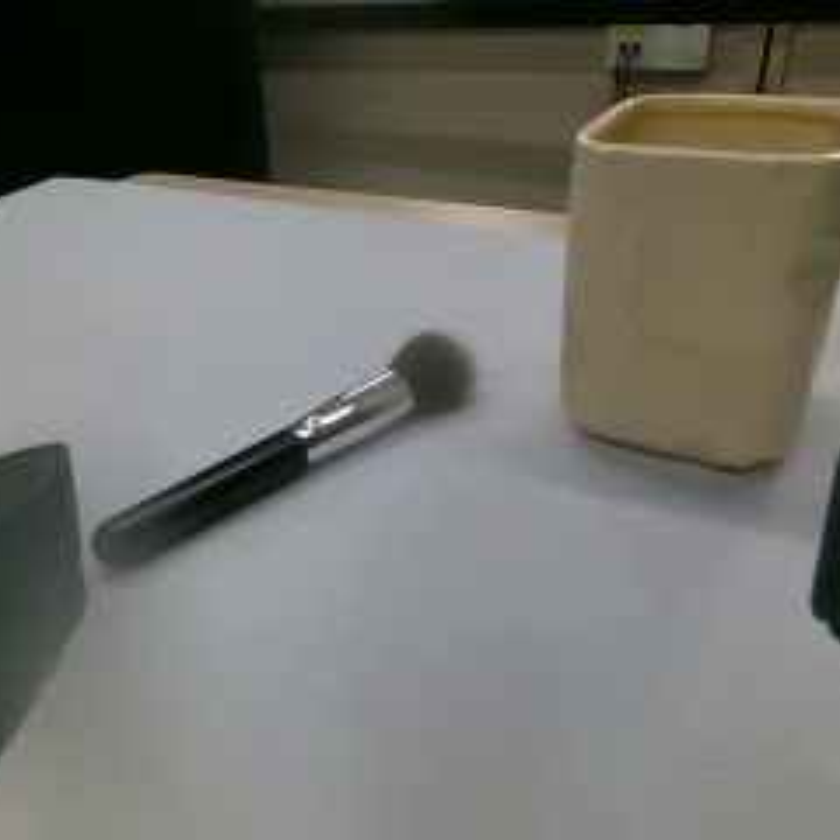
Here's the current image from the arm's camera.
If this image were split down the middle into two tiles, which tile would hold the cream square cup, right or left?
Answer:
Right
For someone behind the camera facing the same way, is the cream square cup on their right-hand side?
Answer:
Yes
